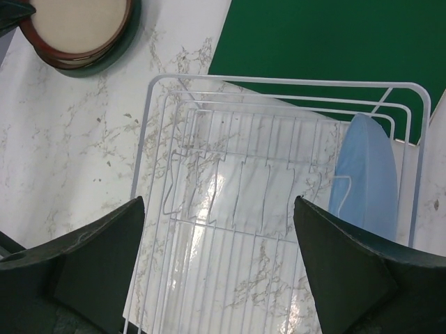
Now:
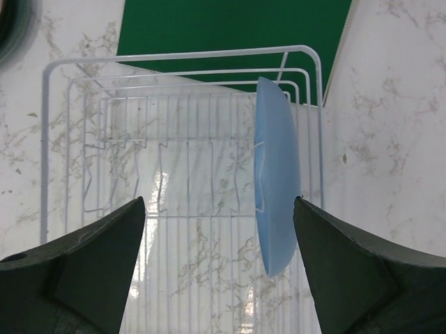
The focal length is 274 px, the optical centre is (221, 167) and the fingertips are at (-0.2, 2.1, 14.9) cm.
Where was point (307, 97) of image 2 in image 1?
[406, 134]
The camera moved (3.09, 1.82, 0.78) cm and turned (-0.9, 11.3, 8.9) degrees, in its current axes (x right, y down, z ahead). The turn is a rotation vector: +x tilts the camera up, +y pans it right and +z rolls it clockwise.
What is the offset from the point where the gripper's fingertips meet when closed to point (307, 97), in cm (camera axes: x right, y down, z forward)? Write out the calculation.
Match in image 1: (406, 134)
Lens distortion: small, but there's too little parallax to triangulate reliably
Estimated depth ≈ 35.0 cm
Right of the camera ≈ 11.1 cm
Down from the camera ≈ -9.1 cm
From the fingertips = (right, down, depth) − fingertips = (11.1, -9.1, 35.0) − (-0.2, 2.1, 14.9) = (11.3, -11.2, 20.1) cm
Would the fingertips close on that exact spot? no
